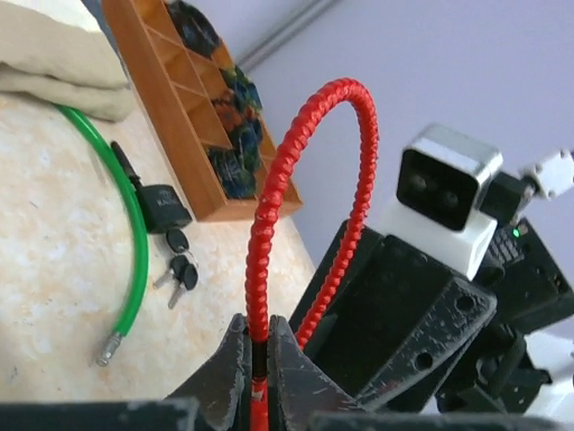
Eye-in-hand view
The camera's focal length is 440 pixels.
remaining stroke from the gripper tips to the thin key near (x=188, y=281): 21 cm
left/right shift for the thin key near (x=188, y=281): 8 cm left
